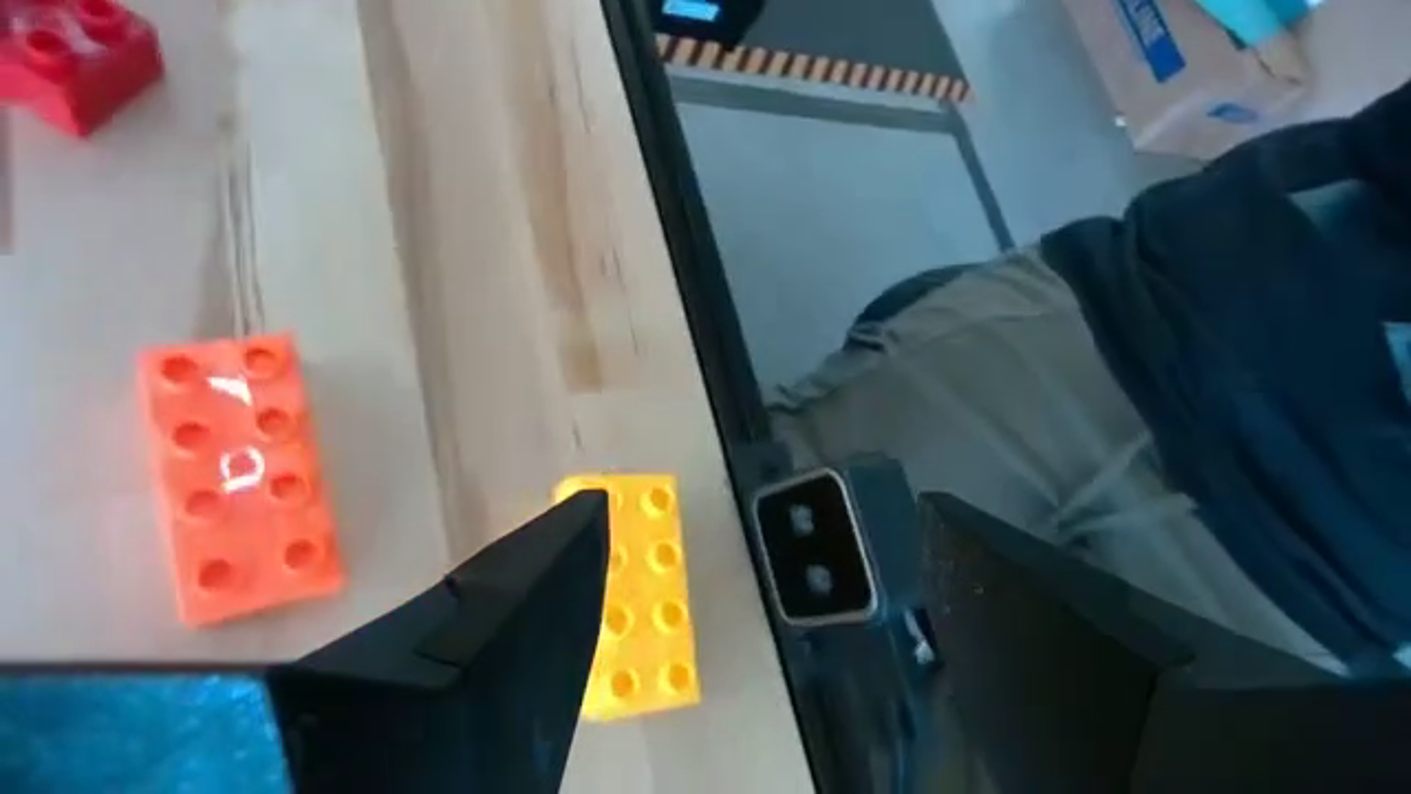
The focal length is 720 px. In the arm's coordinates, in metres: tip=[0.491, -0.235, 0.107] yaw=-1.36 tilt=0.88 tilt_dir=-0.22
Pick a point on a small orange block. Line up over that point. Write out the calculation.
Small orange block: pixel (243, 497)
Where the gripper would land: (567, 620)
Gap right in the picture: about -0.084 m
Gap up in the picture: about 0.020 m
Picture right, in the arm's axes = (cos(yaw), sin(yaw)) = (cos(-1.36), sin(-1.36)) = (0.209, -0.978)
Picture up, in the arm's axes = (-sin(yaw), cos(yaw)) = (0.978, 0.209)
Move = gap right * picture right + gap up * picture up = -0.084 * (0.209, -0.978) + 0.020 * (0.978, 0.209) = (0.002, 0.086) m
Target = tip + move = (0.491, -0.235) + (0.002, 0.086) = (0.493, -0.149) m
Length of the move = sqrt(0.002^2 + 0.086^2) = 0.086 m
Lined up already (within 0.02 m)? 0.086 >= 0.02, so no
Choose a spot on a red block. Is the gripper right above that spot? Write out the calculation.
Red block: pixel (80, 56)
Where the gripper would land: (567, 620)
Gap right in the picture: about -0.144 m
Gap up in the picture: about 0.127 m
Picture right, in the arm's axes = (cos(yaw), sin(yaw)) = (cos(-1.36), sin(-1.36)) = (0.209, -0.978)
Picture up, in the arm's axes = (-sin(yaw), cos(yaw)) = (0.978, 0.209)
Move = gap right * picture right + gap up * picture up = -0.144 * (0.209, -0.978) + 0.127 * (0.978, 0.209) = (0.094, 0.167) m
Target = tip + move = (0.491, -0.235) + (0.094, 0.167) = (0.585, -0.068) m
Length of the move = sqrt(0.094^2 + 0.167^2) = 0.192 m
Lined up (within 0.02 m)? 0.192 >= 0.02, so no
